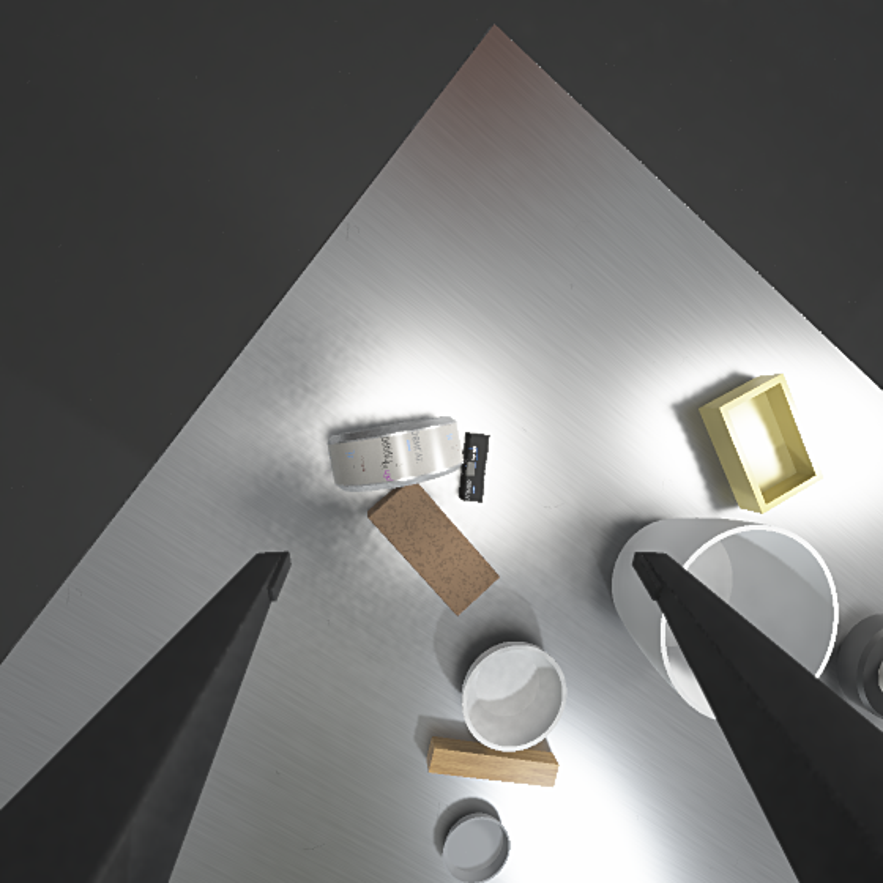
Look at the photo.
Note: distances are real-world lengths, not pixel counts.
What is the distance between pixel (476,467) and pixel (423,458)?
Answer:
8.0 centimeters
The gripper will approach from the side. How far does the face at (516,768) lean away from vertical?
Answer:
89 degrees
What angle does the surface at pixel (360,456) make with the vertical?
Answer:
57 degrees
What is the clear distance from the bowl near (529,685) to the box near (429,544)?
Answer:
3.8 centimeters
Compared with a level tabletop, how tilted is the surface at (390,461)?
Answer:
9 degrees
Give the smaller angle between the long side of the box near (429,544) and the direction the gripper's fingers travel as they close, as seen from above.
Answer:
49 degrees
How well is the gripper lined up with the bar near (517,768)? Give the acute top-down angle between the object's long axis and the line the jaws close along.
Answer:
14 degrees
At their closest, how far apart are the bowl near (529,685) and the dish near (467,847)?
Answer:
6.7 centimeters
